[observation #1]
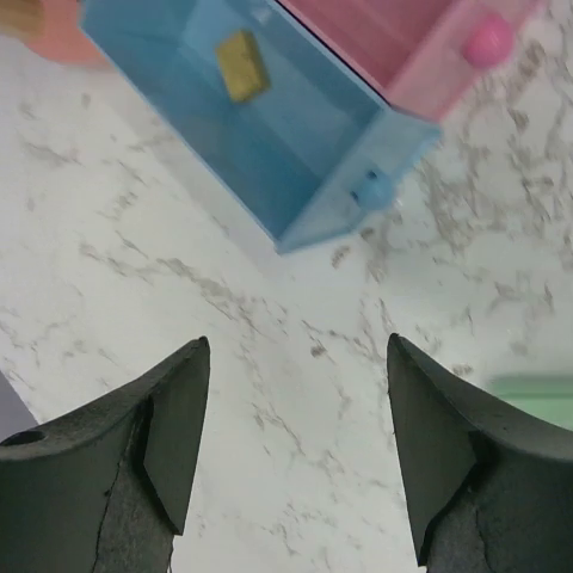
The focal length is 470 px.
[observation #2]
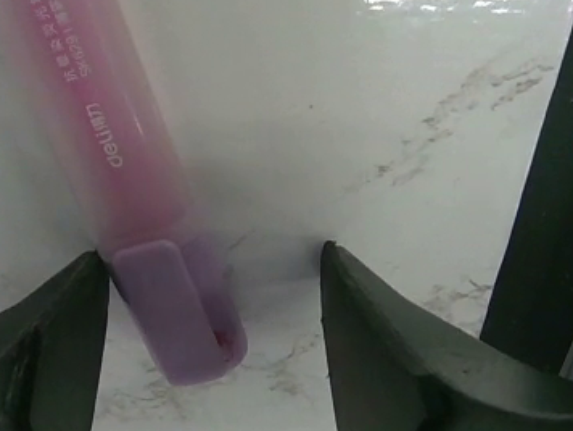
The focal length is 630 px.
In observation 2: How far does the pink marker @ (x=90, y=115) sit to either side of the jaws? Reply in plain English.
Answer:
It's 2.3 cm to the left.
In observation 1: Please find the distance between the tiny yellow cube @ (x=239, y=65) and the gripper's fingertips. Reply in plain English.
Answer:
I estimate 18.2 cm.
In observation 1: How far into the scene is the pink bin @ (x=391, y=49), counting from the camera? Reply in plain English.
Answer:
Approximately 23.4 cm.
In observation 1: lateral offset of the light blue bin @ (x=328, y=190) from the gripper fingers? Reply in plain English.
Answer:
1.2 cm to the right, roughly.
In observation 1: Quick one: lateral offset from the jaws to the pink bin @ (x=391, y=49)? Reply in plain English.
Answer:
4.7 cm to the right, roughly.
